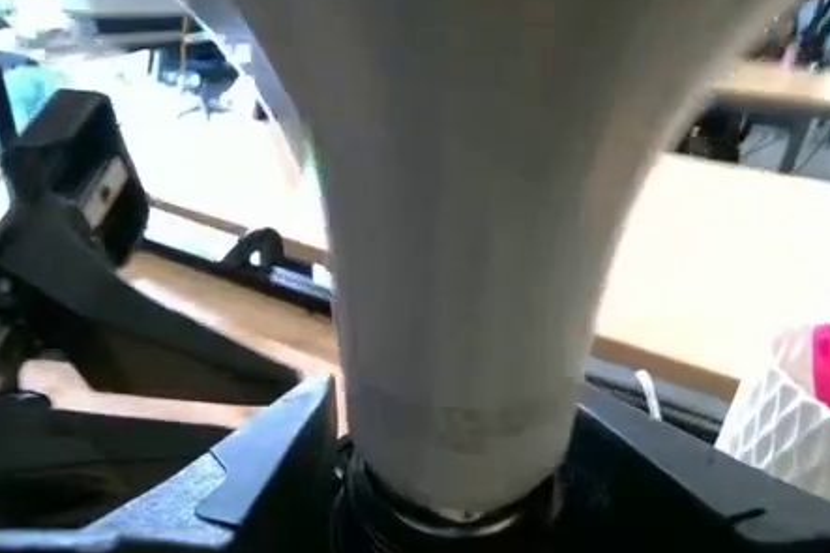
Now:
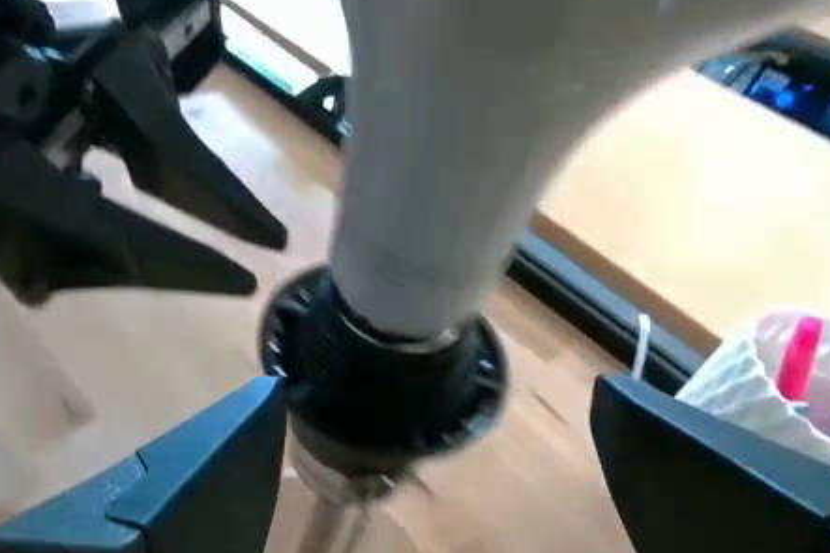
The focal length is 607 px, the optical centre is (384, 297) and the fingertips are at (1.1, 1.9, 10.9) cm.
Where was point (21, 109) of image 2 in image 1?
out of view
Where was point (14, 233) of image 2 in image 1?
out of view
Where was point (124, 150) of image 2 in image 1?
[67, 352]
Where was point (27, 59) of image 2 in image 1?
out of view
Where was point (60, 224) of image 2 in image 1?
[5, 462]
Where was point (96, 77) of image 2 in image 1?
[10, 271]
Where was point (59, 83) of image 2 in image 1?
out of view
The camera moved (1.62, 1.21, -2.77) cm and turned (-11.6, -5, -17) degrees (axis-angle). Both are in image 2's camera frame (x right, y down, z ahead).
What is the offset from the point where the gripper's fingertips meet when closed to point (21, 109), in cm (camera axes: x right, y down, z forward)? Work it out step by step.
Match in image 1: out of view, so can't triangulate
Depth ≈ 17.5 cm
Right of the camera ≈ -10.6 cm
Down from the camera ≈ -5.5 cm
From the fingertips = (right, down, depth) - fingertips = (-10.6, -5.5, 17.5) - (1.1, 1.9, 10.9) = (-11.7, -7.4, 6.6) cm
If I closed now, would that point be between the fingertips? no
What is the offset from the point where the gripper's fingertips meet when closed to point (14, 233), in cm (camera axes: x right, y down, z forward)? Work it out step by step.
Match in image 1: out of view, so can't triangulate
Depth ≈ 16.6 cm
Right of the camera = (x - centre x) × depth / focal length = (14 - 384) × 16.6 / 607 = -10.1 cm
Down from the camera = (y - centre y) × depth / focal length = (233 - 297) × 16.6 / 607 = -1.8 cm
From the fingertips = (right, down, depth) - fingertips = (-10.1, -1.8, 16.6) - (1.1, 1.9, 10.9) = (-11.2, -3.7, 5.7) cm
If I closed now, would that point be between the fingertips? no
